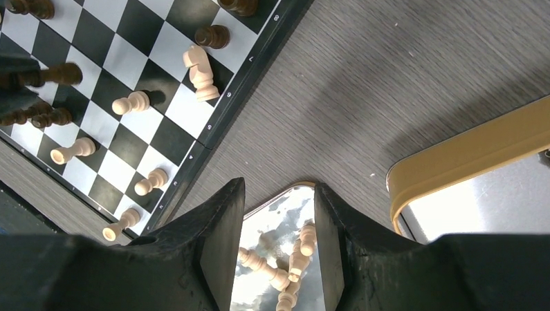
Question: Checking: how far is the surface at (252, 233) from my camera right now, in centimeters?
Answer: 27.8

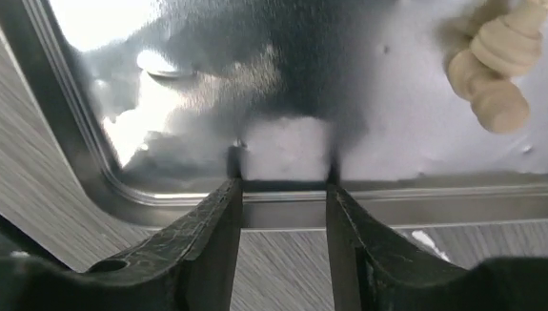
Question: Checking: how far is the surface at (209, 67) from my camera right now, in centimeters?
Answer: 12.6

